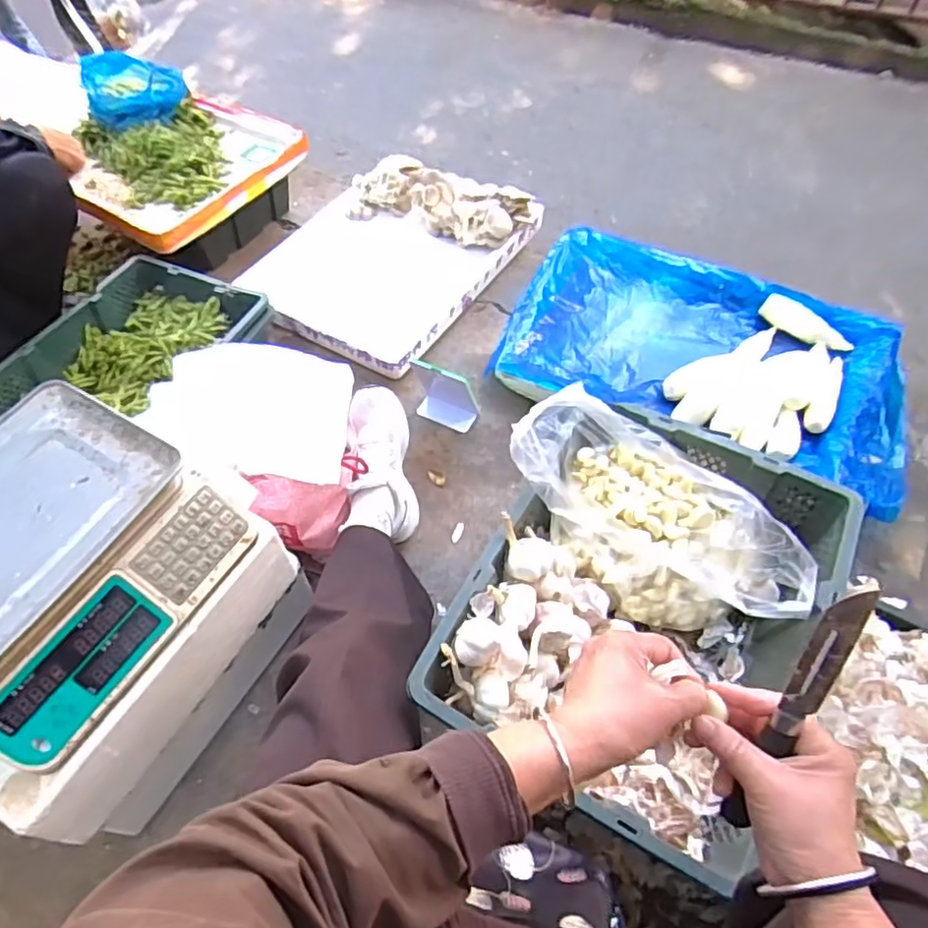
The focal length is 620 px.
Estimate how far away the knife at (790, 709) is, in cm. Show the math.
Opposite edges: (860, 590), (733, 825)
Physical size across the line of sight: about 16.4 cm
Apparent size = sqrt((860 - 733)^2 + (825 - 590)^2) = 267 px
Depth = focal length * physical size / apparent size = 620 * 16.4 / 267 = 38.1 cm
